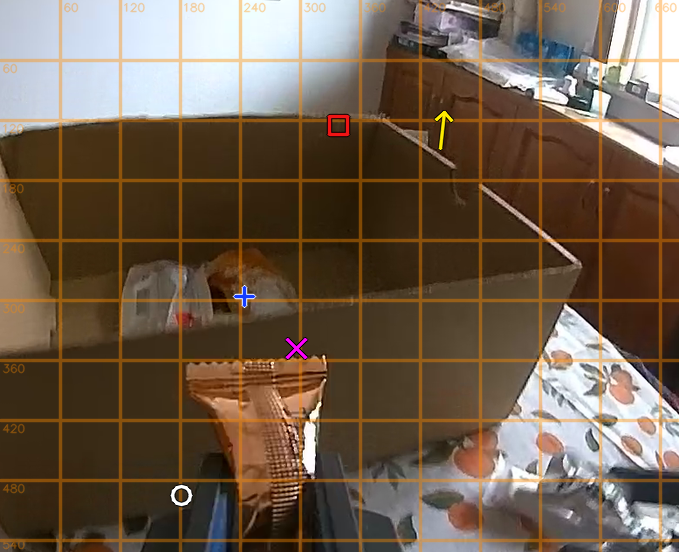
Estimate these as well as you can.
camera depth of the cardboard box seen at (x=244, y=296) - 0.37 meters.
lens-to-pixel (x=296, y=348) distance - 0.20 meters.
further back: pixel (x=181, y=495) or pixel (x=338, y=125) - Pixel (x=338, y=125).
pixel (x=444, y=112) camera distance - 1.93 meters.
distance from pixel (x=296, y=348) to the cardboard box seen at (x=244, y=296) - 0.18 meters.
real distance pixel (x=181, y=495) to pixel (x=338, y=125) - 0.30 meters.
